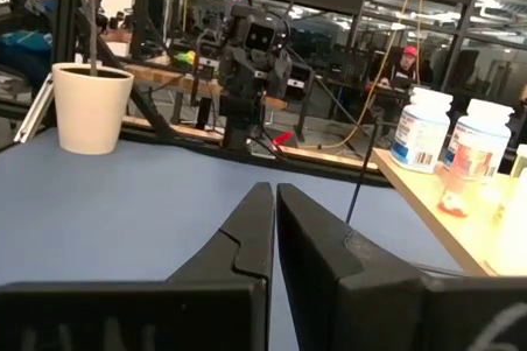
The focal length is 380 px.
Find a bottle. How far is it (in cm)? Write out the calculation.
Position in the image: (423, 121)
Endpoints: (409, 168), (434, 91)
Size in the image = sqrt((434 - 409)^2 + (168 - 91)^2) = 81 px
Real size: about 8.1 cm
Distance = focal length * real size / size in the image = 380 * 8.1 / 81 = 38.0 cm
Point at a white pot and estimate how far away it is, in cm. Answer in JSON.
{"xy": [91, 98], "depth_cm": 61.7}
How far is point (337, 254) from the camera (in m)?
0.066
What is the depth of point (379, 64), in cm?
419.9
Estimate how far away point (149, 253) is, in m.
0.418
